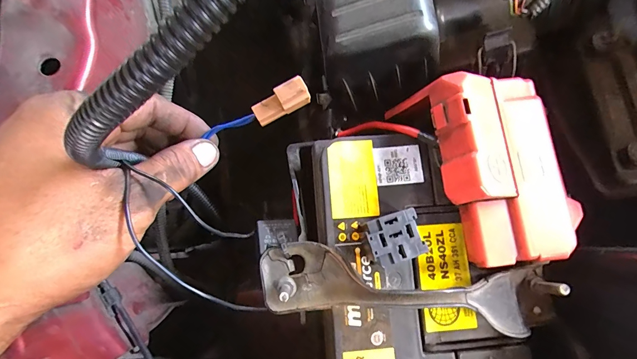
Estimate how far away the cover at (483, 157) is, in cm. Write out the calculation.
Edges: (445, 74), (554, 260)
Real span ≈ 13.0 cm
Span in pixels = √((554 - 445)² + (260 - 74)²) = 216 px
Focal length ≈ 330 px
Depth = focal length · real span / span in pixels = 330 · 13.0 / 216 = 19.9 cm
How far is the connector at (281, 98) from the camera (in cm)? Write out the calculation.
Edges: (254, 116), (307, 87)
Real span ≈ 3.5 cm
Span in pixels = √((307 - 254)² + (116 - 87)²) = 60 px
Depth = focal length · real span / span in pixels = 330 · 3.5 / 60 = 19.2 cm
